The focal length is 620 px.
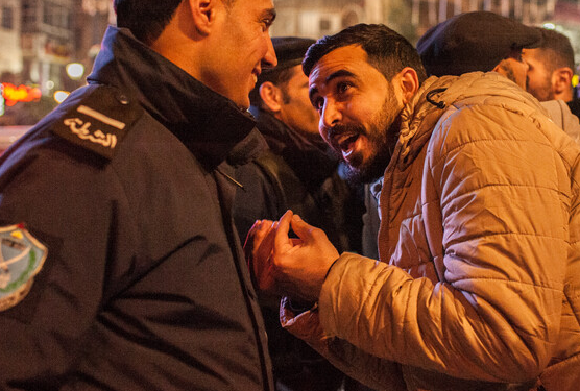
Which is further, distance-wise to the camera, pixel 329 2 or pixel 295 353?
pixel 329 2

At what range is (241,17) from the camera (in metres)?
1.69

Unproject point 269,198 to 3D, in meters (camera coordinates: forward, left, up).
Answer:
(2.87, 0.09, -0.01)

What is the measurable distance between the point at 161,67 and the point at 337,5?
2364cm

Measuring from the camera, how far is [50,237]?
1.19m

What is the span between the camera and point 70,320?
1209mm

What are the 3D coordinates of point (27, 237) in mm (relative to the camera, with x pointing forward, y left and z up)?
(1180, 484, -76)

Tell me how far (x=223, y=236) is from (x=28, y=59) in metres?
36.8

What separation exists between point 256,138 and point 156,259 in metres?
0.68

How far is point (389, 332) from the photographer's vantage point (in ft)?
5.14

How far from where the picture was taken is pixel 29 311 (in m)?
1.16

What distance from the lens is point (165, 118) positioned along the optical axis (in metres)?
1.48

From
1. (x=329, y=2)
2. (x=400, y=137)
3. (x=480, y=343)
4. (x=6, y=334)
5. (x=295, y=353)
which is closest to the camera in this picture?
(x=6, y=334)

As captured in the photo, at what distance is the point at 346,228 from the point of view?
3277 millimetres

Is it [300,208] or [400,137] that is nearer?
[400,137]

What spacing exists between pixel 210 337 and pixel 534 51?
363 cm

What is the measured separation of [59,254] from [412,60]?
5.38ft

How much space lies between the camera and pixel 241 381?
56.9 inches

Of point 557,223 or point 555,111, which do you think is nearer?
point 557,223

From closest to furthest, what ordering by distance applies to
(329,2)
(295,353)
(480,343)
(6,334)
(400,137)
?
(6,334) → (480,343) → (400,137) → (295,353) → (329,2)

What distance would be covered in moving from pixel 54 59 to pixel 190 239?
37135 millimetres

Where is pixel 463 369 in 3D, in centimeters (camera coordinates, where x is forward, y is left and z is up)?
(153, -43, -43)

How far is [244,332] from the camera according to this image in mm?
1469
